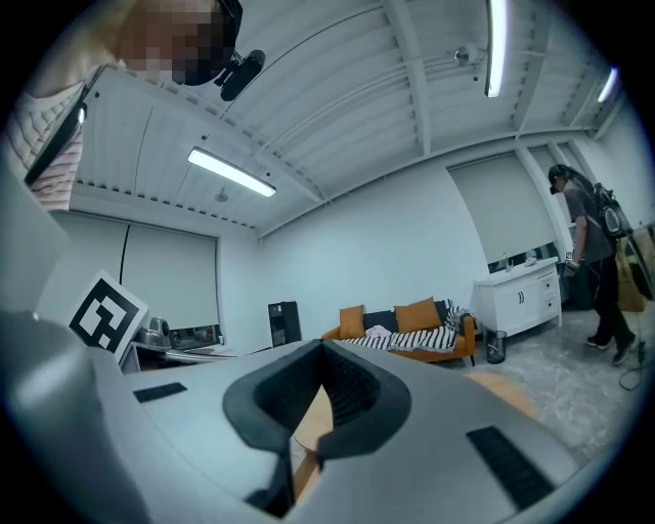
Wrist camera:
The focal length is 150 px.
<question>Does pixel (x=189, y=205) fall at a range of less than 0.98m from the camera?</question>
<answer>no</answer>
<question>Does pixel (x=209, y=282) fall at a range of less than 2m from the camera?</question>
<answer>no</answer>
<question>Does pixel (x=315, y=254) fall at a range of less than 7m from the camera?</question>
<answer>yes</answer>
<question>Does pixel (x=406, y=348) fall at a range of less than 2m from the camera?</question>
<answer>yes</answer>
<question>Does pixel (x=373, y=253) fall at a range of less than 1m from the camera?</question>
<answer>no</answer>
